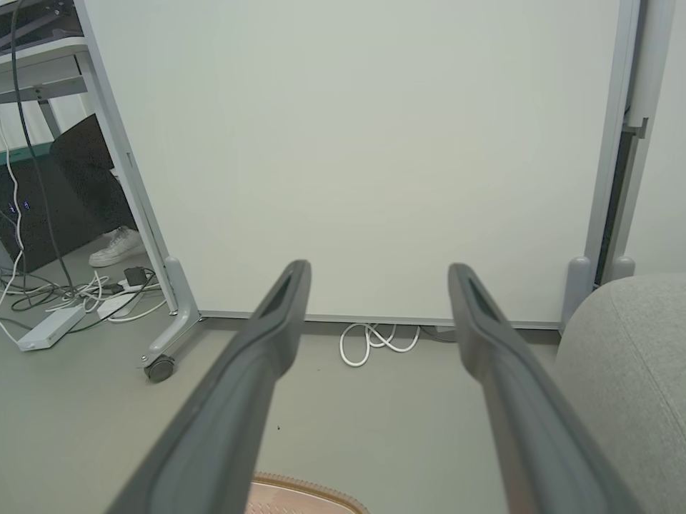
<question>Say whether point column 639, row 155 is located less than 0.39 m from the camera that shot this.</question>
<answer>No</answer>
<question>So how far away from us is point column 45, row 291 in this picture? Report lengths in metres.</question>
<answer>1.430 m</answer>
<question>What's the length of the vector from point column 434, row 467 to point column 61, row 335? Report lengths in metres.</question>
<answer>1.166 m</answer>
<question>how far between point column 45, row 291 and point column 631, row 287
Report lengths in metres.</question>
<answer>1.823 m</answer>
